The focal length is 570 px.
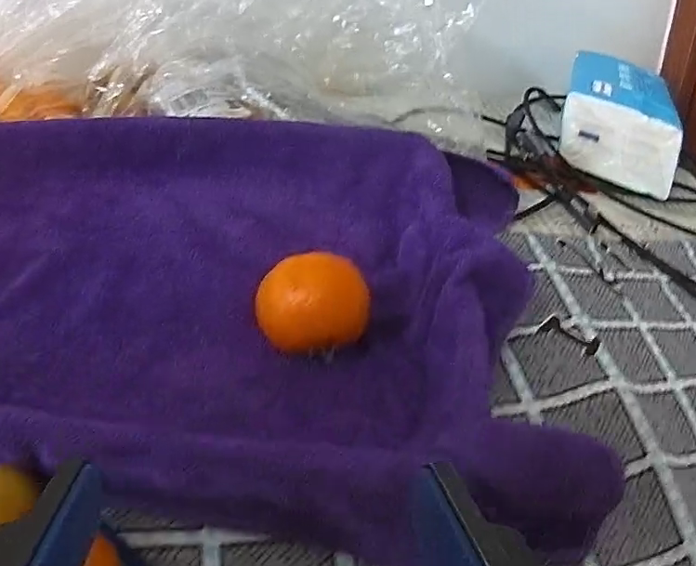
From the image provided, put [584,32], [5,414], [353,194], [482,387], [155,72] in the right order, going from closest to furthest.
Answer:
1. [5,414]
2. [482,387]
3. [353,194]
4. [155,72]
5. [584,32]

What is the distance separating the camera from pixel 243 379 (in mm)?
215

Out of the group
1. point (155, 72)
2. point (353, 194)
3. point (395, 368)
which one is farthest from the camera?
point (155, 72)

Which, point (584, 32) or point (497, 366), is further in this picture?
point (584, 32)

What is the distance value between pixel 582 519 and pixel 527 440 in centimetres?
3.8

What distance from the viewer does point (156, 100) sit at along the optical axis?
12.77 inches

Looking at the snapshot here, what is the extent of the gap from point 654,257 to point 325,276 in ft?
0.727

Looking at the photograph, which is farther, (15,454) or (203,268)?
(203,268)

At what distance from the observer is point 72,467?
3.71 inches

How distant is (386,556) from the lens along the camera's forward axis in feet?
0.552

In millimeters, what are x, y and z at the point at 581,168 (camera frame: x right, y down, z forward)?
(169, -83, 384)

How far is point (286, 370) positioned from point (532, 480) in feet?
0.340

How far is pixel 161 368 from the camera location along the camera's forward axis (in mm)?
216

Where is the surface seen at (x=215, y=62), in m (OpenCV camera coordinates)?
(-0.079, -0.140, 0.336)

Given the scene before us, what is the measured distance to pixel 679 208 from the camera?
1.240 feet

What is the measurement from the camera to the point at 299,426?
0.663ft

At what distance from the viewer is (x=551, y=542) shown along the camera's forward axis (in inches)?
6.70

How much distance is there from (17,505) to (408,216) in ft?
0.711

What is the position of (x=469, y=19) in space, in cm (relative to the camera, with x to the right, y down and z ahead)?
(9.4, -18.9, 38.0)

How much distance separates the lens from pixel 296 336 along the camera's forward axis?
211 mm

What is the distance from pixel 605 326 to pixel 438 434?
131 mm

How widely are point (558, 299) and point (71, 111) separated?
32.4 cm
